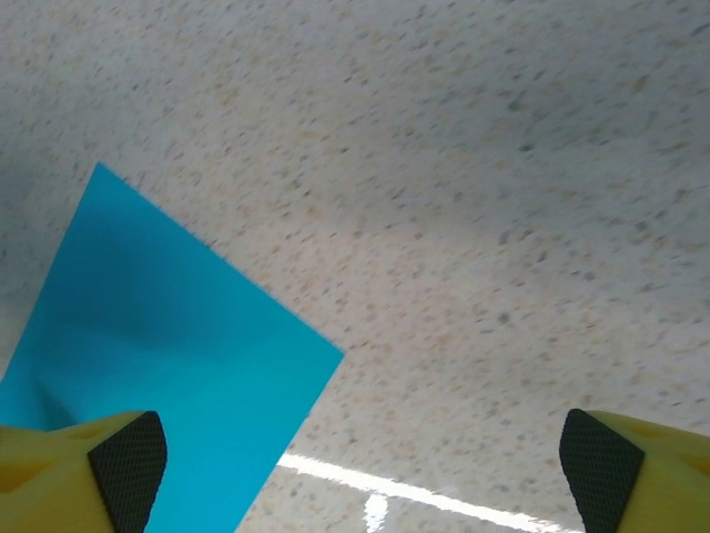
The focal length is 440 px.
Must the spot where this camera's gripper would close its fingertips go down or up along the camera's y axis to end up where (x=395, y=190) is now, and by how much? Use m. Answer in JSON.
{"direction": "up", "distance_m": 0.070}

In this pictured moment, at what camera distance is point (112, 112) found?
9.89 inches

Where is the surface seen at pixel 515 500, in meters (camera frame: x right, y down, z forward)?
(0.063, 0.091, 0.172)

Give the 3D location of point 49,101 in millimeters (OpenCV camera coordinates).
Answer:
(-194, -107, 271)

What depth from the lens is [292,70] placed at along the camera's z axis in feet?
0.683

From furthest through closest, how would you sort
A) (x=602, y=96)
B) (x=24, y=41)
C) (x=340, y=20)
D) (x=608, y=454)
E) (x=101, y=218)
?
(x=24, y=41), (x=101, y=218), (x=340, y=20), (x=602, y=96), (x=608, y=454)

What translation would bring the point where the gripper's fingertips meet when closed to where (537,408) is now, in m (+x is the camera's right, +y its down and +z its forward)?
(0.069, 0.019, 0.076)

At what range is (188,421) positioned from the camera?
23.1 cm

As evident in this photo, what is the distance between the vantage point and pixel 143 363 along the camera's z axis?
0.242 metres

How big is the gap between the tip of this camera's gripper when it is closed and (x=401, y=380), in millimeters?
98

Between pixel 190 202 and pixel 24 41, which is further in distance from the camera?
pixel 24 41

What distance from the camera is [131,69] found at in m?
0.246

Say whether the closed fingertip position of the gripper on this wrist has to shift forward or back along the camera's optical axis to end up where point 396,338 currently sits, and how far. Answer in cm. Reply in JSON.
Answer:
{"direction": "forward", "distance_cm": 9.6}

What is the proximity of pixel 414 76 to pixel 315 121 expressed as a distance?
0.162ft

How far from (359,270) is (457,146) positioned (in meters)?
0.067

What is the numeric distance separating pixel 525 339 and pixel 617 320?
0.109ft

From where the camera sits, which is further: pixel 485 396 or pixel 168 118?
pixel 168 118

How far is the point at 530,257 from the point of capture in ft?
0.557

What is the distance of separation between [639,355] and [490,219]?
0.073 meters

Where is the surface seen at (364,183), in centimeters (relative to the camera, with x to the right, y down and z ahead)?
(0.3, -3.9, 19.5)

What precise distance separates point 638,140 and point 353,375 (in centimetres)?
14.7

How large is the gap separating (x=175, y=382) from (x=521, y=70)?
0.735 feet

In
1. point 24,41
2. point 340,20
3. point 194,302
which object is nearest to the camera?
point 340,20

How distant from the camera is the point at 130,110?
0.246 m

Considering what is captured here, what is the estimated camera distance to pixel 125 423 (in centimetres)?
8.1

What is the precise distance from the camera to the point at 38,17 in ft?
0.900

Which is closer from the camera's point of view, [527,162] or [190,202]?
[527,162]
